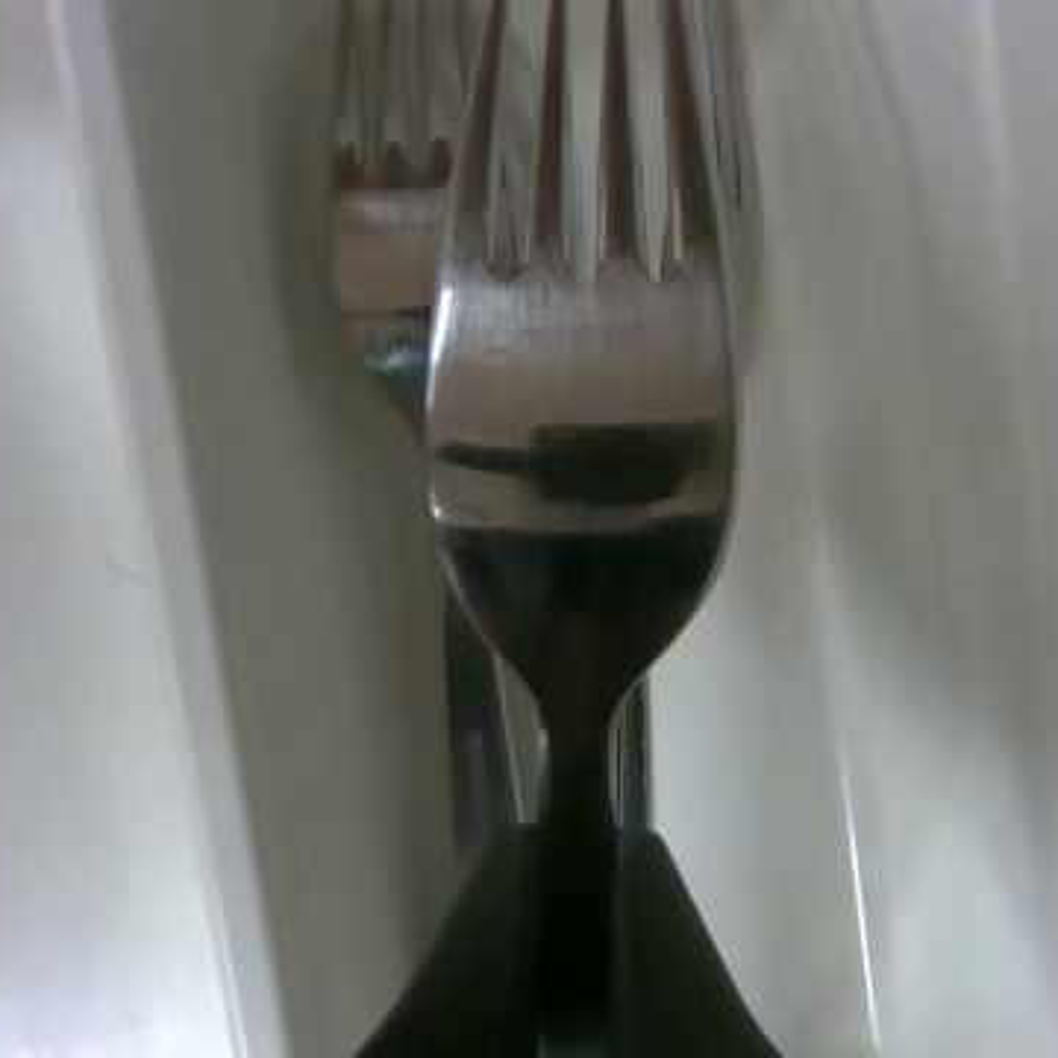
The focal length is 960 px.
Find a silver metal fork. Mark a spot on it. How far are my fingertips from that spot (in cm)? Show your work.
Where the fingertips would meet: pixel (565, 875), depth ≈ 9.5 cm
Silver metal fork: pixel (586, 377), depth ≈ 8.5 cm
Forward = object depth − fingertip depth = 8.5 − 9.5 = -1.0 cm
Right of the fingertips ≈ 0.2 cm
Down from the fingertips ≈ -4.8 cm
Distance = √(forward² + right² + down²) = √((-1.0)² + 0.2² + (-4.8)²) = 4.9 cm
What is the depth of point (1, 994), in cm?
15.1
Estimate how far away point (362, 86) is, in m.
0.134
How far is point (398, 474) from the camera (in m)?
0.147
